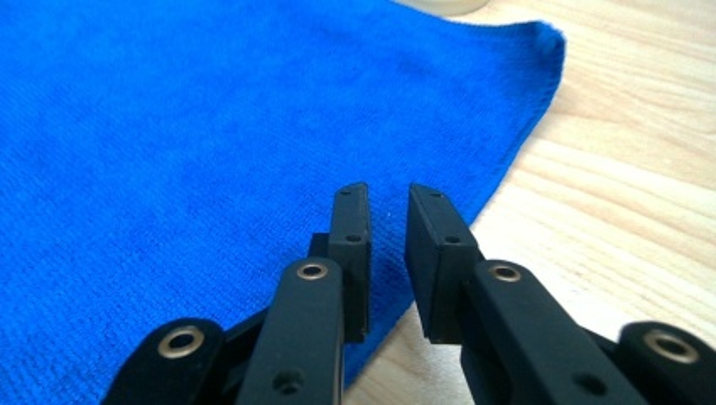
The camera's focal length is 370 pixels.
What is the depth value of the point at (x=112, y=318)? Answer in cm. 10.1 cm
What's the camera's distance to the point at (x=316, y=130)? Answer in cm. 15.8 cm
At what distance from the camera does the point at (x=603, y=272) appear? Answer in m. 0.123 m
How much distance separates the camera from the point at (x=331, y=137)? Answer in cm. 15.6 cm
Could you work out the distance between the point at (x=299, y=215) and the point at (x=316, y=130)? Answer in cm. 4.9 cm
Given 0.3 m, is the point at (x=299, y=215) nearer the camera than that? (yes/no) yes
